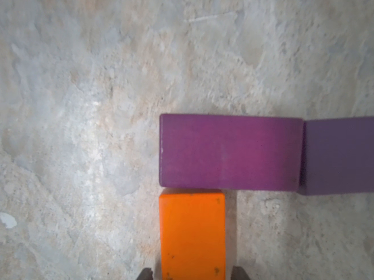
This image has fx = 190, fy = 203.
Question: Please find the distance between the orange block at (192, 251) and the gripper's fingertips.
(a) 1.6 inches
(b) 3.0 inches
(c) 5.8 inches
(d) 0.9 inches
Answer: d

